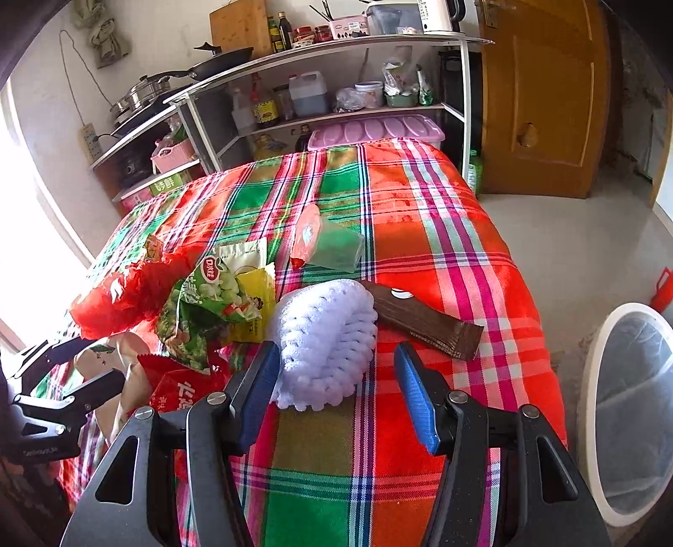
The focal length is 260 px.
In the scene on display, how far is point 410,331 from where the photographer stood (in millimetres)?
133

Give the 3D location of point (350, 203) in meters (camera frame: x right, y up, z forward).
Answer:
(0.015, 0.076, 0.238)

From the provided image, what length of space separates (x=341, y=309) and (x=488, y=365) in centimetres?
8.5

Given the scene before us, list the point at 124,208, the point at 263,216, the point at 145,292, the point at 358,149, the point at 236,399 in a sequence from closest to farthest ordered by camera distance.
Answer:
the point at 236,399 → the point at 145,292 → the point at 263,216 → the point at 358,149 → the point at 124,208

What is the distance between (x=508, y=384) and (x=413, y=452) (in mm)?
61

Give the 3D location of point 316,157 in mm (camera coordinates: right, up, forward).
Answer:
(-25, 166, 317)

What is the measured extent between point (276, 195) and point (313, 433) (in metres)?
0.247

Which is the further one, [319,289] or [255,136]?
[255,136]

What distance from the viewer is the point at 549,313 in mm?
620

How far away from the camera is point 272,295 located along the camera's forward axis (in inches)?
6.29

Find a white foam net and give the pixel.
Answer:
(323, 337)

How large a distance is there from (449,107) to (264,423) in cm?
119.0

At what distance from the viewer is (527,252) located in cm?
78.3

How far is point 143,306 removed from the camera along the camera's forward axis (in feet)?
0.486

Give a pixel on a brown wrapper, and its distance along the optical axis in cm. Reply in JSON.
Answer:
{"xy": [424, 319], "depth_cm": 13.3}

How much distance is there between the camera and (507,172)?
35.82 inches

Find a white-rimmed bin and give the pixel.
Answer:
(631, 416)

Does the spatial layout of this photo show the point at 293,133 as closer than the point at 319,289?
No

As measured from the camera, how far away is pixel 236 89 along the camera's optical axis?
876 mm

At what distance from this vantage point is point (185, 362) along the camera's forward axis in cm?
11.8

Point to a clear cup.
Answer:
(332, 244)
